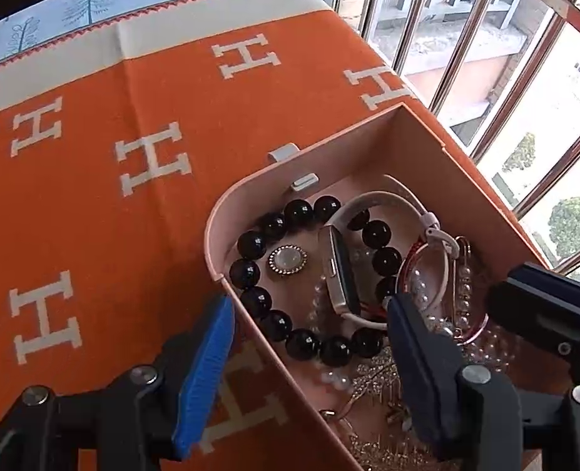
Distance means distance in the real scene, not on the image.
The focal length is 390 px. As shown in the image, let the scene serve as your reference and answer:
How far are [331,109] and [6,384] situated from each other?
0.27m

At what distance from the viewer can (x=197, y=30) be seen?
0.29 metres

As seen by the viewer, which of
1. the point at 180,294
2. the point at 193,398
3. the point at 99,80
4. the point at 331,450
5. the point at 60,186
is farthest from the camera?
the point at 99,80

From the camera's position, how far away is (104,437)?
0.06 metres

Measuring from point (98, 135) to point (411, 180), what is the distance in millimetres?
207

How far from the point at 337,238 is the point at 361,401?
0.08m

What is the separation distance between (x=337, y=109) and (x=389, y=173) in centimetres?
6.4

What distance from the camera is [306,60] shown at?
276 millimetres

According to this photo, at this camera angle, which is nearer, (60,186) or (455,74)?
(60,186)

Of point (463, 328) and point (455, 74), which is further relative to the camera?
point (455, 74)

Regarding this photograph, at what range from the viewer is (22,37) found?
0.29 m

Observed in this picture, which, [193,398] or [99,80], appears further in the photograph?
[99,80]

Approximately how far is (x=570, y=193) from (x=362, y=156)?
40.2 centimetres

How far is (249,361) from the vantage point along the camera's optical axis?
0.592 feet

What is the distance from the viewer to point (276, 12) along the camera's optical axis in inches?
12.05

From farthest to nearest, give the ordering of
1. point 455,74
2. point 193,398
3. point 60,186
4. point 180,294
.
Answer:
point 455,74
point 60,186
point 180,294
point 193,398

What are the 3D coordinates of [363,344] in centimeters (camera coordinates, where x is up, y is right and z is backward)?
(-5.1, 3.3, -17.0)

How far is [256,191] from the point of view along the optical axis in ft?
0.58

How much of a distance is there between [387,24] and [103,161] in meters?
0.83

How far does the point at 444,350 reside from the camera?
0.09 meters

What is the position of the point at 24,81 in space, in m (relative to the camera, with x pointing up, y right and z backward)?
(0.125, -0.235, -0.256)

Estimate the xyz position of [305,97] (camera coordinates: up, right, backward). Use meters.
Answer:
(0.097, 0.010, -0.258)

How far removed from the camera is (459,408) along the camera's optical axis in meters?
0.07
